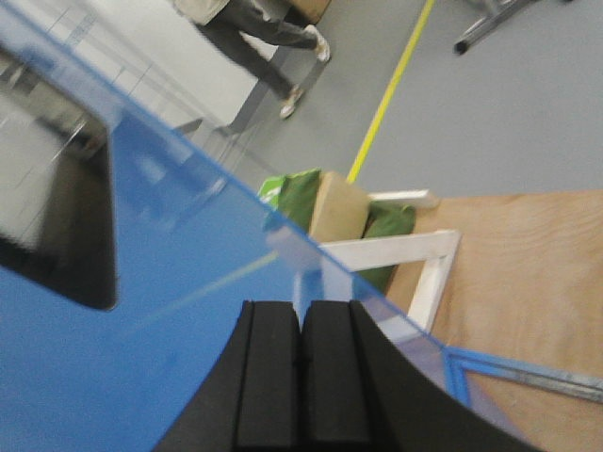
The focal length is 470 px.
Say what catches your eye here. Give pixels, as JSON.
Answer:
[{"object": "tall glossy bright-blue door panel", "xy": [142, 368]}]

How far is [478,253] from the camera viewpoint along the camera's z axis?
101.2 centimetres

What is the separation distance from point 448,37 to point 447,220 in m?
1.089

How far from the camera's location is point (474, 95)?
1848 millimetres

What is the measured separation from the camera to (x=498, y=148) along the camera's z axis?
1639 mm

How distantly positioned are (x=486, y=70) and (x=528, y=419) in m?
1.338

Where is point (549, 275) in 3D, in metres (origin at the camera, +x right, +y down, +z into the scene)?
(0.509, 0.134, 0.963)

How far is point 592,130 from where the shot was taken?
1407 millimetres

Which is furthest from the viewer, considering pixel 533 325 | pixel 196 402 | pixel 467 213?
pixel 467 213

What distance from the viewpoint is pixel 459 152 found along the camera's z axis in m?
1.752

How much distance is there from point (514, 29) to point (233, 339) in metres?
2.118

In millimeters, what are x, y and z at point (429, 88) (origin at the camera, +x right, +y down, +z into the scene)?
(563, -535, 2059)

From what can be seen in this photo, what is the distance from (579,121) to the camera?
1455 mm

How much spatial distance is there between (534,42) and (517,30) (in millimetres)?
130

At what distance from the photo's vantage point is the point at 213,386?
8.0 centimetres

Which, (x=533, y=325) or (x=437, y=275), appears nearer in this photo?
(x=533, y=325)

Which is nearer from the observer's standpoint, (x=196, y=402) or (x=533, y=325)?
(x=196, y=402)

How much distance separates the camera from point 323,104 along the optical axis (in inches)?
107.65
